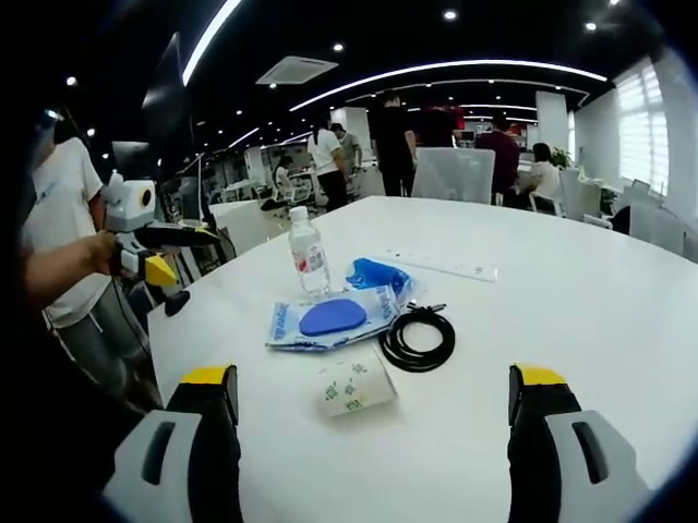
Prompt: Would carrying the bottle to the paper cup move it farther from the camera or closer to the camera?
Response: closer

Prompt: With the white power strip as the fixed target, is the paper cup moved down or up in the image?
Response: up

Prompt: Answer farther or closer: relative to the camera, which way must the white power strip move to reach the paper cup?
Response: closer

